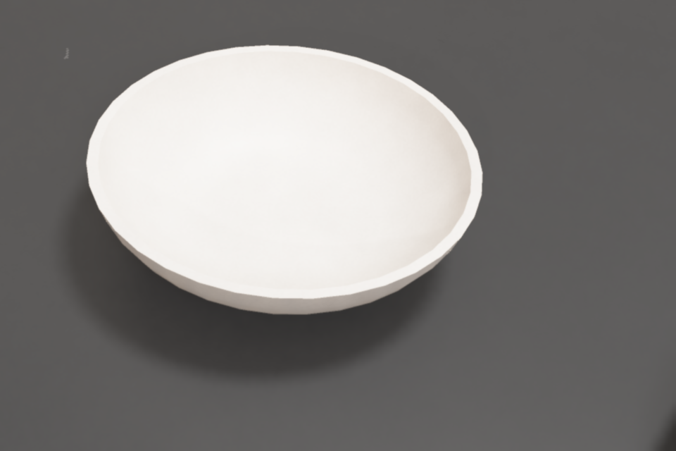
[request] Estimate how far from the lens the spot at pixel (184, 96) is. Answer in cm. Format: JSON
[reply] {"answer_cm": 36}
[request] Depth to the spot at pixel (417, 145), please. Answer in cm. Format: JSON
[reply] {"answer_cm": 36}
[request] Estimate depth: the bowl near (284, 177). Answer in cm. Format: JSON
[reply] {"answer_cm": 36}
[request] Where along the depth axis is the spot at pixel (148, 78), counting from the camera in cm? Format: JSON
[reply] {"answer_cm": 35}
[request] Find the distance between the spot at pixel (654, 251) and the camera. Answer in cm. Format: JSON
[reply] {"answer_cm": 36}
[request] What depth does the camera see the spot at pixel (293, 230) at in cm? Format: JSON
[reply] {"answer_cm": 34}
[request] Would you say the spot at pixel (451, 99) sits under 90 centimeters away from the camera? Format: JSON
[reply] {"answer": true}
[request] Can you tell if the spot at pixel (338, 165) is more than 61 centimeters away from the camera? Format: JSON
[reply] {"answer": false}
